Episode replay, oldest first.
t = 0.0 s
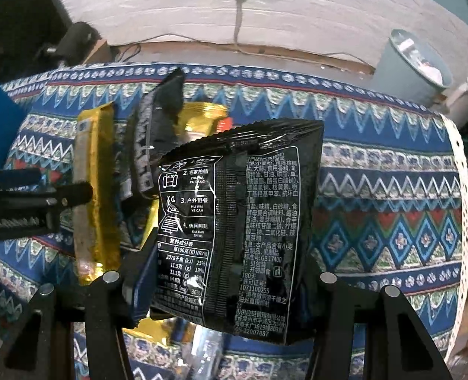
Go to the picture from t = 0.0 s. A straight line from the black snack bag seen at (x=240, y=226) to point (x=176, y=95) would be 13.1 cm long.
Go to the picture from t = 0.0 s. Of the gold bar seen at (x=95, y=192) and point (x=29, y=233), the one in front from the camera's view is point (x=29, y=233).
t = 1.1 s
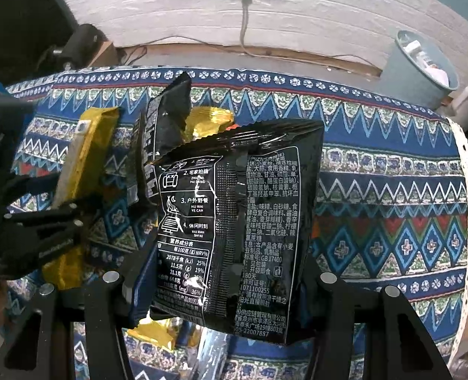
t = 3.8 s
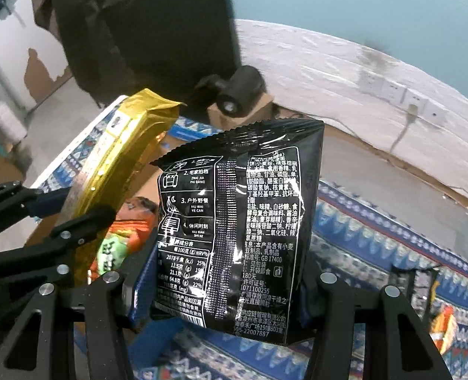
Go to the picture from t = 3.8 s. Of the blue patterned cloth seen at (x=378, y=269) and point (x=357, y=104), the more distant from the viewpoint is point (x=357, y=104).
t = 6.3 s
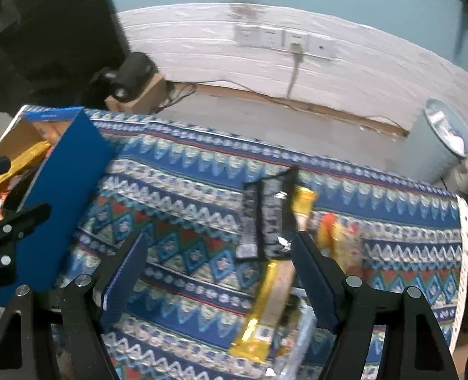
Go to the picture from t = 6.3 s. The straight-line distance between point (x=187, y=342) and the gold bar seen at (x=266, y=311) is 10.5 cm.
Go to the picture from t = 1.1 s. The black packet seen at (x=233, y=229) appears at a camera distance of 8.6 cm.
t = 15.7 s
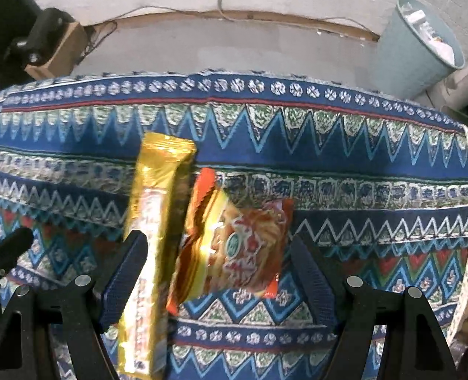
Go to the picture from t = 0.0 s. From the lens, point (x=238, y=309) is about 8.2 cm away.
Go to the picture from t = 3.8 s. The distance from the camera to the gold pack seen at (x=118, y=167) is 15.0 cm.
